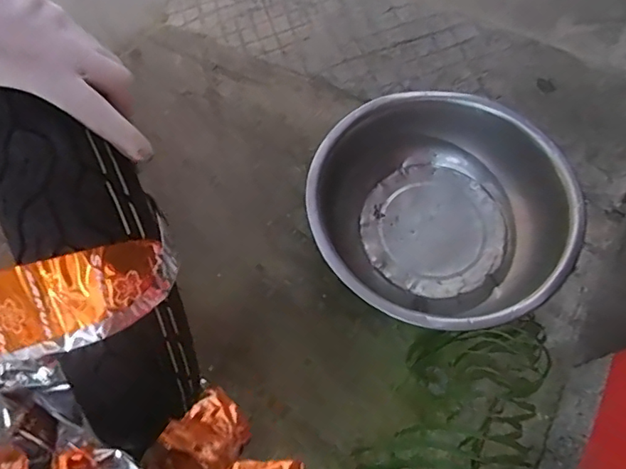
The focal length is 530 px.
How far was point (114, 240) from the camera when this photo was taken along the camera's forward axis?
1.178 feet

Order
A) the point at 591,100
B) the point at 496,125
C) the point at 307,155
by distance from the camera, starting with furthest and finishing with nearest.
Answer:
the point at 591,100 > the point at 307,155 > the point at 496,125

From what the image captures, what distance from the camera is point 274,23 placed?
1099 mm

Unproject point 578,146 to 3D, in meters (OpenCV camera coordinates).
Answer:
(0.465, -0.154, 0.933)

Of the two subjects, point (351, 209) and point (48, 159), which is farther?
point (351, 209)

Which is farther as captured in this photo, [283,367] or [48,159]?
[283,367]

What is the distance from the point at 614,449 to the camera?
1.886 ft

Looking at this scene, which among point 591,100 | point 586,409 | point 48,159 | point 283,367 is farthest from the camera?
point 591,100

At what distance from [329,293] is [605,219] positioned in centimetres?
46.3

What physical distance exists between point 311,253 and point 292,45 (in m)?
0.47

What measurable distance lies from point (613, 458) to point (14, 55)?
66.5 cm

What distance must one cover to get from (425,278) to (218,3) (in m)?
0.79

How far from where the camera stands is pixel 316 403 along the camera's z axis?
712 millimetres

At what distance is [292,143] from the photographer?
3.013ft

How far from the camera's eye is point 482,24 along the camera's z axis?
1.06 m

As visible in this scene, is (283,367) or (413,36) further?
(413,36)

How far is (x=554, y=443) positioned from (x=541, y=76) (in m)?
0.66

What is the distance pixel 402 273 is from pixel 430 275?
1.62 inches

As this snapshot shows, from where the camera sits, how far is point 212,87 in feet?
3.30

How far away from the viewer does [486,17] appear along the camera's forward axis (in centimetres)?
110.1

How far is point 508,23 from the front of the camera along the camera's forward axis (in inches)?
41.81

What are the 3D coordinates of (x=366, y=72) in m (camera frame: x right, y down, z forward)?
(0.099, -0.299, 0.986)

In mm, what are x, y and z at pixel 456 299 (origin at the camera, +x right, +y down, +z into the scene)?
(202, 92, 752)
